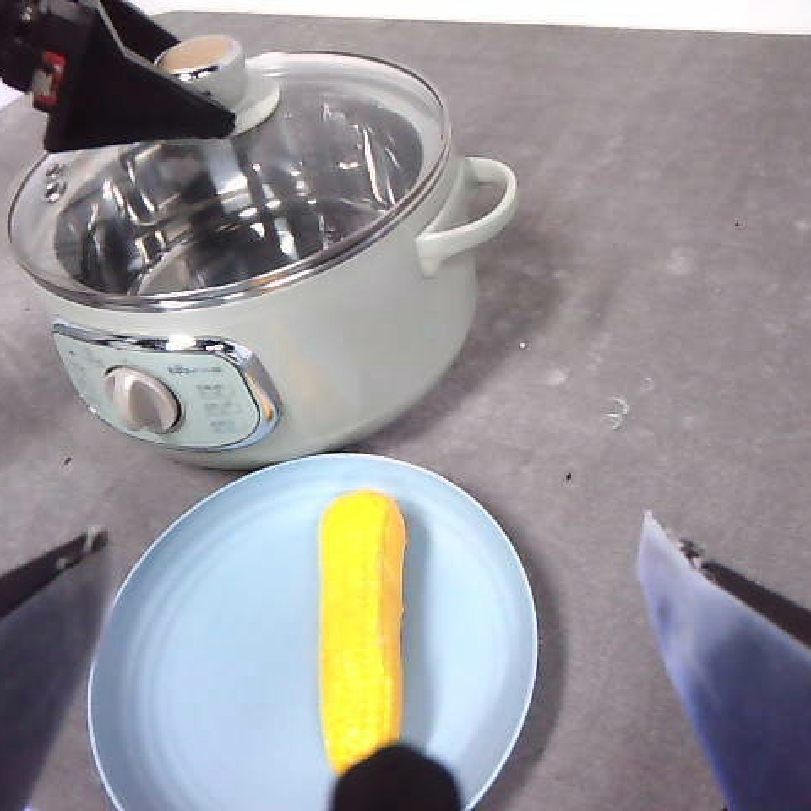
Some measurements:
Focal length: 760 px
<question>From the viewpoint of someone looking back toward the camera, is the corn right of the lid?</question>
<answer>no</answer>
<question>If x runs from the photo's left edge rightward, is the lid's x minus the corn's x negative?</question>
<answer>yes</answer>
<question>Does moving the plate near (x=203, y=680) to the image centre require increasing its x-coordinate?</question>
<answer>yes</answer>
